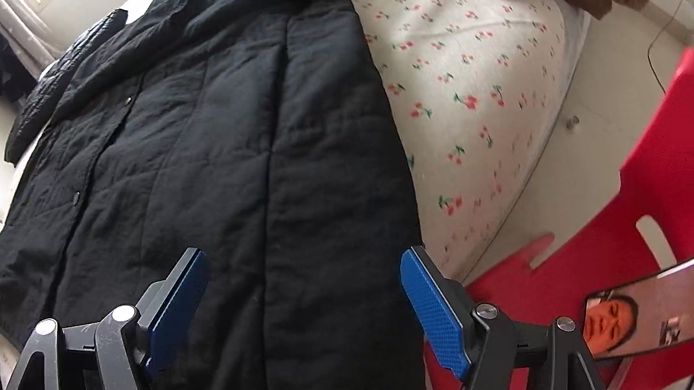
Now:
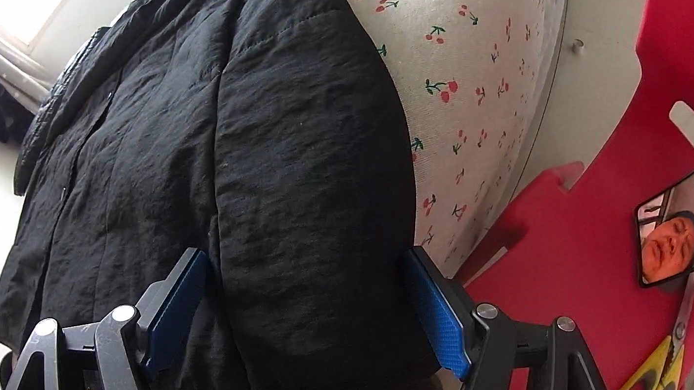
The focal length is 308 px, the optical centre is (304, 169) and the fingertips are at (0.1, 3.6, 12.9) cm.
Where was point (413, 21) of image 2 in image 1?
[441, 138]
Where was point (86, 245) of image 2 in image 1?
[114, 269]
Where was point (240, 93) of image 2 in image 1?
[292, 182]
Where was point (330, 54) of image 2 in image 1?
[372, 163]
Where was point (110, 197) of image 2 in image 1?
[147, 235]
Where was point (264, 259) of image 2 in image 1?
[305, 328]
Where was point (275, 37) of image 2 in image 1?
[324, 128]
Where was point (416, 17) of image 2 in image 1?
[444, 134]
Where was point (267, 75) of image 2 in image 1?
[316, 170]
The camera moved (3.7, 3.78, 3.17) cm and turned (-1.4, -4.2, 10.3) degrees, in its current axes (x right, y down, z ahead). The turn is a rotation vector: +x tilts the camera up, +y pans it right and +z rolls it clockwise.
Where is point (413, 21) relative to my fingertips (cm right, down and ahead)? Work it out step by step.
Same point in image 1: (441, 138)
Lens distortion: too large to triangulate
Depth by eye: about 14.6 cm
Right of the camera: about 5.9 cm
Down from the camera: about -8.0 cm
Offset = (right, down, depth) - fingertips = (5.9, -8.0, 14.6) - (0.1, 3.6, 12.9) = (5.8, -11.6, 1.7) cm
If I closed now, would that point be between the fingertips? no
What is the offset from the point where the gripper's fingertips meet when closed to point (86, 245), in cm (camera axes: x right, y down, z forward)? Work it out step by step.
Same point in image 1: (114, 269)
Lens distortion: too large to triangulate
Depth by eye: about 16.9 cm
Right of the camera: about -15.2 cm
Down from the camera: about 5.3 cm
Offset = (right, down, depth) - fingertips = (-15.2, 5.3, 16.9) - (0.1, 3.6, 12.9) = (-15.3, 1.7, 4.0) cm
If I closed now, would that point be between the fingertips? no
